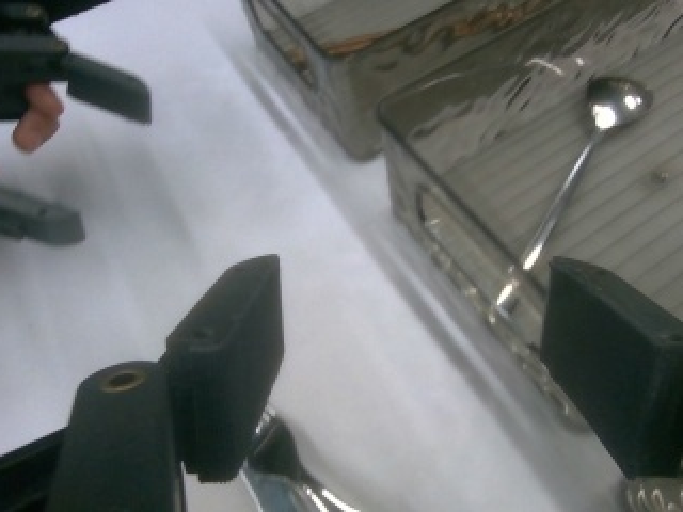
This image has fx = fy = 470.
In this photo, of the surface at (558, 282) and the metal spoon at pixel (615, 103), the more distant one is the metal spoon at pixel (615, 103).
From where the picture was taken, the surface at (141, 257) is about 0.274 metres away.
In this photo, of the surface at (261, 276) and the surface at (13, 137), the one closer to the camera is the surface at (261, 276).
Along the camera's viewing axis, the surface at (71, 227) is 0.192 metres out.
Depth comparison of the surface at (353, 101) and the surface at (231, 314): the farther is the surface at (353, 101).
